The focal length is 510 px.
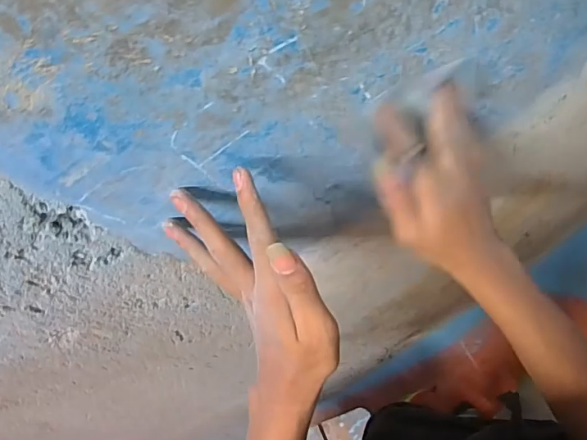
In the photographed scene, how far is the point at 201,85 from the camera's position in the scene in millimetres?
276

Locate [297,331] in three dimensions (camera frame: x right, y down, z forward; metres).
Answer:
(0.002, 0.074, 0.333)

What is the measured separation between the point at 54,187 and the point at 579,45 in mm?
483

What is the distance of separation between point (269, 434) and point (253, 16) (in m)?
0.288

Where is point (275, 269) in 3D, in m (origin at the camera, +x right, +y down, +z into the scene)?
(-0.011, 0.032, 0.328)

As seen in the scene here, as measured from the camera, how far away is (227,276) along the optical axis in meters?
0.361

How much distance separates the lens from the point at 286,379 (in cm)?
34.6

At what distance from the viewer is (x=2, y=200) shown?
27.1 centimetres

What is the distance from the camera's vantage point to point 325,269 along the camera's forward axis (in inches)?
23.08

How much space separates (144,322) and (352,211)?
0.775ft

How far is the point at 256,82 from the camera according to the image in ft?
0.966

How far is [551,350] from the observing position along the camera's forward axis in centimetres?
36.4

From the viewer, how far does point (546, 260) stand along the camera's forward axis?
4.039 feet

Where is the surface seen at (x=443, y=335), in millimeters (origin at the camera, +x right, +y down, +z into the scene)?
(398, 315, 1289)

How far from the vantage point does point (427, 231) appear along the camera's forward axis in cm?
40.5
